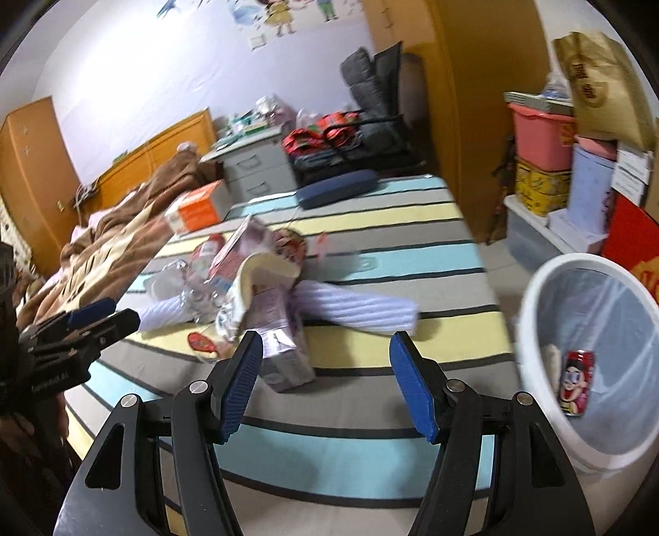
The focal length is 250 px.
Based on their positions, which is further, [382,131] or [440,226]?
[382,131]

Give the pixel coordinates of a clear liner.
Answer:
(548,288)

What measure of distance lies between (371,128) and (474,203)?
0.476 metres

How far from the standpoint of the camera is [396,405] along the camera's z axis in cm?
15.6

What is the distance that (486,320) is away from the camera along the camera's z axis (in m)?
0.182

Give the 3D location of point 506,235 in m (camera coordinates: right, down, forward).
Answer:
(0.761, -0.157, 0.839)

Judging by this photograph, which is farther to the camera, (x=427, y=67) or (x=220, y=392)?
(x=427, y=67)

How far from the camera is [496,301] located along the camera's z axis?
0.192 meters

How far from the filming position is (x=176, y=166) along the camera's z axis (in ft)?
3.194

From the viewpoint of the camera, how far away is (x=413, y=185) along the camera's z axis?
398mm

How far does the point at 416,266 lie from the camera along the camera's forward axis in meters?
0.254

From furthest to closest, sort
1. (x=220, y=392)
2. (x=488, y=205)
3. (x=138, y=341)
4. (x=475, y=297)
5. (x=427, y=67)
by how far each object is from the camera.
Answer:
(x=488, y=205) > (x=427, y=67) > (x=138, y=341) > (x=475, y=297) > (x=220, y=392)

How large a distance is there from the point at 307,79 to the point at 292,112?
22.6 centimetres

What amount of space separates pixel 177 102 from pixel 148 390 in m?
1.684

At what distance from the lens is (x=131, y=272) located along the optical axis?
1.862 ft

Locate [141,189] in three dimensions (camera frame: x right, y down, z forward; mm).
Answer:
(-959, -447, 1036)

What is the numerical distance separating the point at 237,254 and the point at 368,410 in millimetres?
161

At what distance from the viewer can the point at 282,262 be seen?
21.0 centimetres
